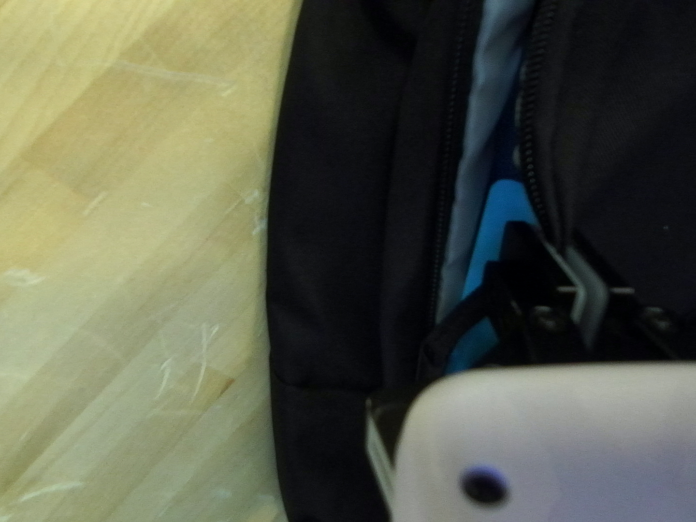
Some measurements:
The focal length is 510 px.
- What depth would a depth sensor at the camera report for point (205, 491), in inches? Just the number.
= 11
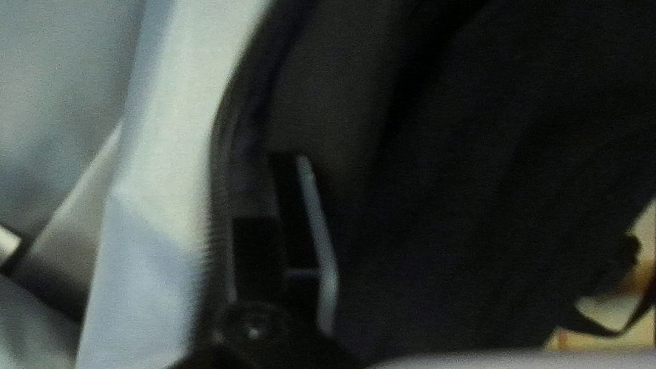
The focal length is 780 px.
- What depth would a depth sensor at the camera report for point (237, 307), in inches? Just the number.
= 5
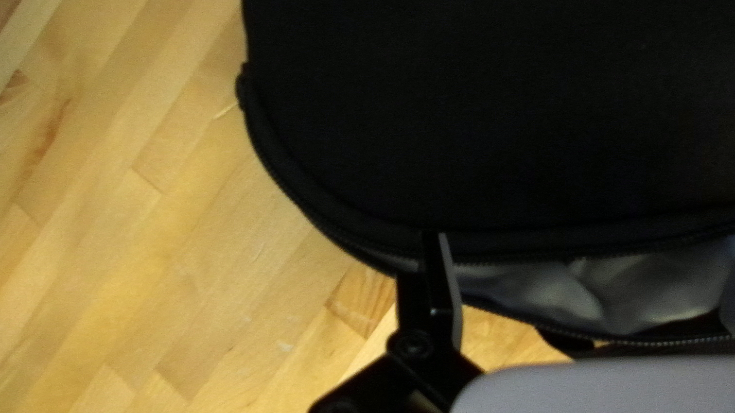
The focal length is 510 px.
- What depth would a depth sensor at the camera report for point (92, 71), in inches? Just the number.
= 12
